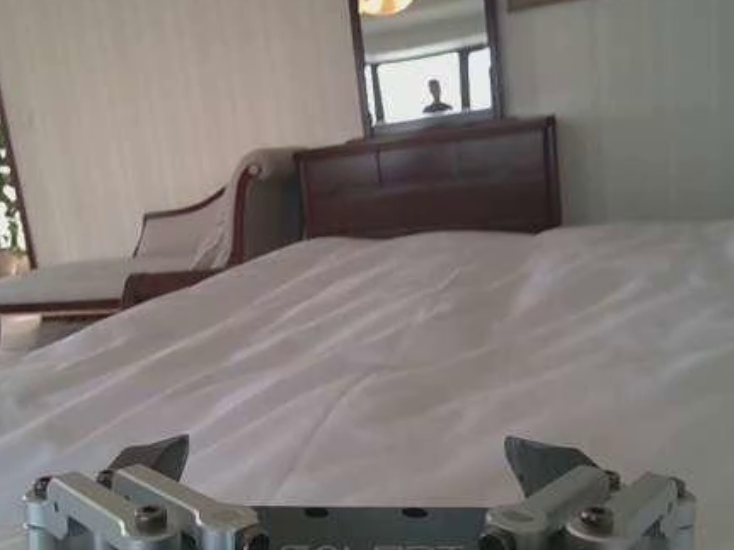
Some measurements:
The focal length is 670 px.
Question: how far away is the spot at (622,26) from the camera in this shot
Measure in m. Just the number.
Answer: 3.10

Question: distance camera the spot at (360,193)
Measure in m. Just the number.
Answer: 3.07

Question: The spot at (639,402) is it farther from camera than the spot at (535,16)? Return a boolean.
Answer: false

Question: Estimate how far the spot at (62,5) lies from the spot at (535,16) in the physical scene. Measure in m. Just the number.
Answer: 2.67

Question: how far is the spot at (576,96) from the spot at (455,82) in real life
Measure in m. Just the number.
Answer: 0.56

